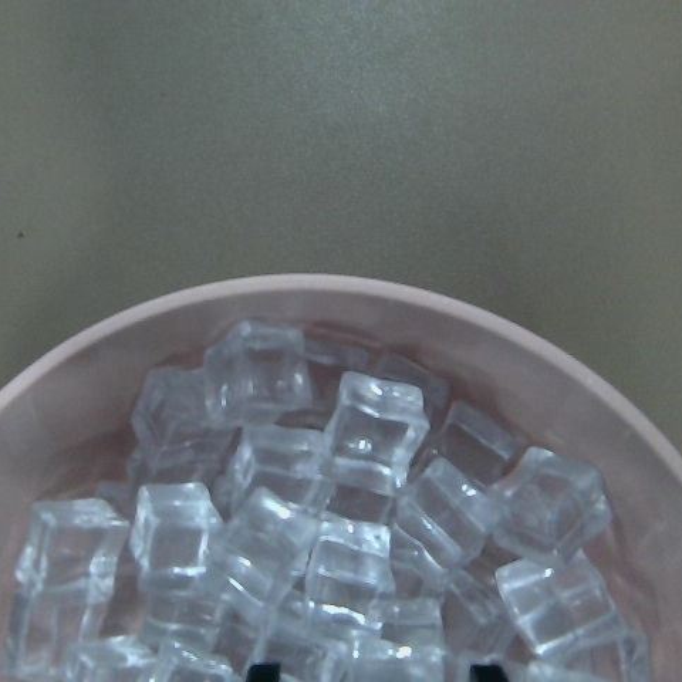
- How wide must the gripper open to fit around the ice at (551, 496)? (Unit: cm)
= 3.0
